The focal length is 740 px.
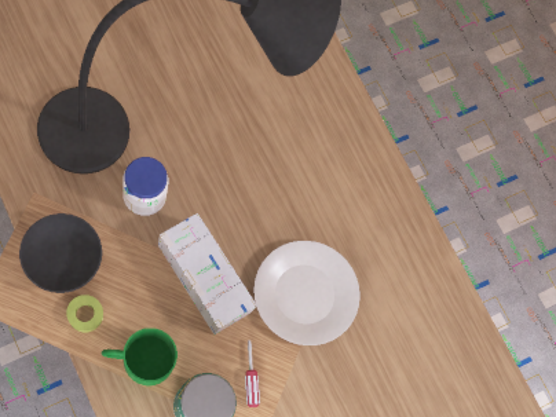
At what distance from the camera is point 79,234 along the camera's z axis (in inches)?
49.45

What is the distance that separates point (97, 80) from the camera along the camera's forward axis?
1.369 metres

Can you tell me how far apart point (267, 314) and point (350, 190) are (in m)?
0.287

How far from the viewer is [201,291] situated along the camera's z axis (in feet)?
3.975

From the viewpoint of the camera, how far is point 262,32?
999 mm

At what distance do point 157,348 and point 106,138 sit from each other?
1.276 ft

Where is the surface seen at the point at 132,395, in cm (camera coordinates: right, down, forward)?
(-24.2, 31.4, 120.5)

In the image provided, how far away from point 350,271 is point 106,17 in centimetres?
61.0

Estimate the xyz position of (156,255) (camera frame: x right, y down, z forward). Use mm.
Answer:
(-214, 82, 1287)

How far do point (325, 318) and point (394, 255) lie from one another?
17.8 centimetres

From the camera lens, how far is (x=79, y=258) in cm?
125.4

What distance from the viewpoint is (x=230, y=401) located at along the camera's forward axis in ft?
3.581

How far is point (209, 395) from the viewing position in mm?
1088

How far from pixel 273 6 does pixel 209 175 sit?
44.0cm

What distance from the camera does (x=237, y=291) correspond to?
122.3 cm

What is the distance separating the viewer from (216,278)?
1.223 m

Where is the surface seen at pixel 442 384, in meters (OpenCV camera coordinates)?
(0.285, 0.308, 1.317)
